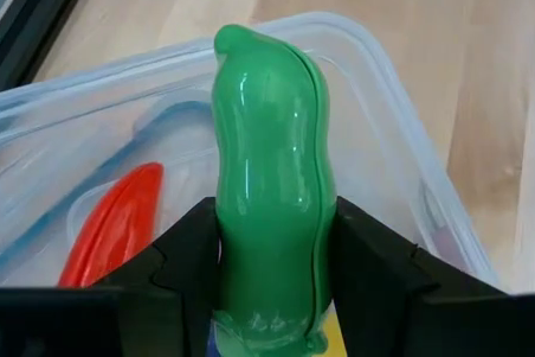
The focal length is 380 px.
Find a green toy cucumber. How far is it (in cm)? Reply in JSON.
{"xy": [276, 190], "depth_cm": 8.2}
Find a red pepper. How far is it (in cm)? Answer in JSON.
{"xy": [116, 231], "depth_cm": 15.6}
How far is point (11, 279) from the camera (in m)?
0.17
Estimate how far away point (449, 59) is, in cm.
24.5
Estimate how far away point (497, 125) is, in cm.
23.7
